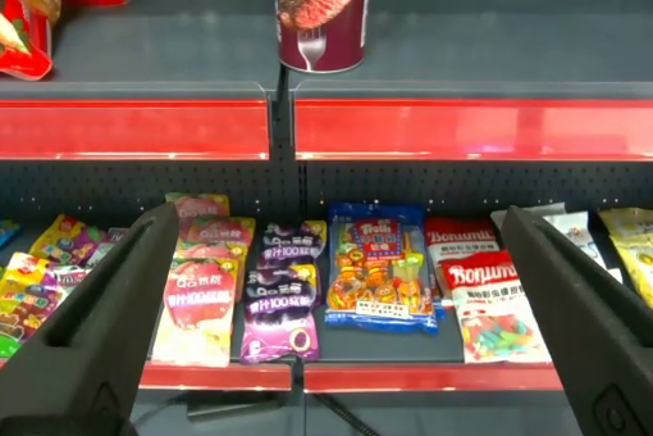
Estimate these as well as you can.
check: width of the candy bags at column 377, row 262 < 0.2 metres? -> Yes.
